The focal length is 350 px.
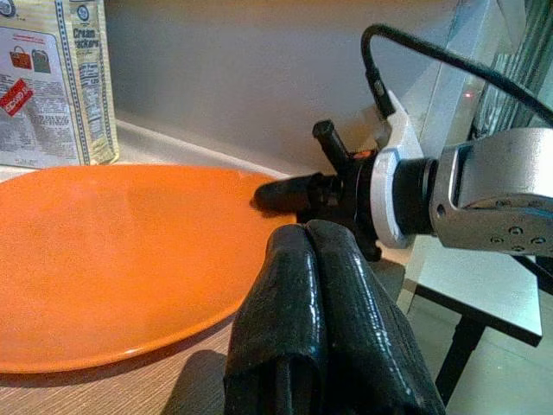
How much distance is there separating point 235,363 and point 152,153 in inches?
17.09

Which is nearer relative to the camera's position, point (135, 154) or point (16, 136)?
point (16, 136)

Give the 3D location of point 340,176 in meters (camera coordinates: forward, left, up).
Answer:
(0.234, -0.041, 0.020)

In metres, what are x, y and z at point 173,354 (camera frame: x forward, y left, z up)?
(0.160, 0.048, -0.067)

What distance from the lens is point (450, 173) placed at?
7.37 inches

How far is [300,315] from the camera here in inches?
2.38

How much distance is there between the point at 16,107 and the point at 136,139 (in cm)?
14.4

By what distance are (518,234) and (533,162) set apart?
3.6 centimetres

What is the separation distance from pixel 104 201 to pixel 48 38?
164 mm

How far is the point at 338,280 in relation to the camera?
0.067m

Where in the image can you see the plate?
[111,250]

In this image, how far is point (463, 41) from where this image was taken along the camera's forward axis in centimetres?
24.4

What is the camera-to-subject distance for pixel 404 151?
0.221m

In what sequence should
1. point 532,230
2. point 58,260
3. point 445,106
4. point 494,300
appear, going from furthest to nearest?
point 494,300 > point 445,106 > point 58,260 > point 532,230

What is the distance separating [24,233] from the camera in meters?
0.221

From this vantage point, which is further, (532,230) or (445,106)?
(445,106)

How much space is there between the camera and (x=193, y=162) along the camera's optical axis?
418mm

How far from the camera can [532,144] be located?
0.547 ft
